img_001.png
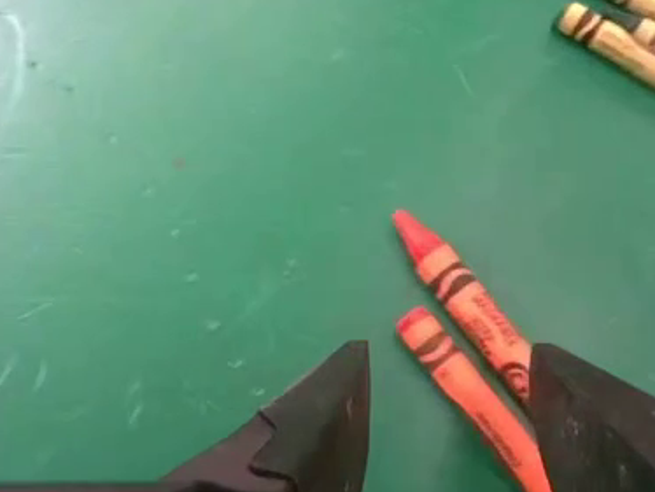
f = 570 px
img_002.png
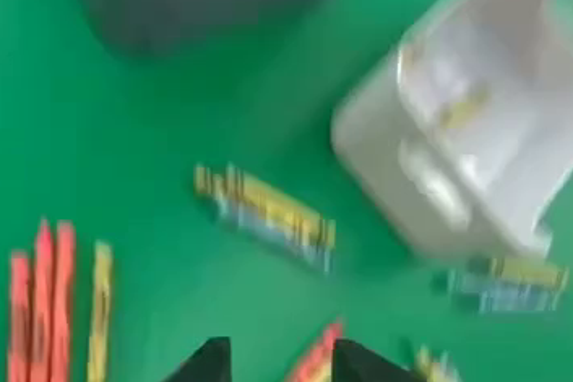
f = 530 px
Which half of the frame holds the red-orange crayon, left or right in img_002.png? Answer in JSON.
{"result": "left"}
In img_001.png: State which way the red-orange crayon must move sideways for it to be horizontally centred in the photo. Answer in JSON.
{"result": "left"}
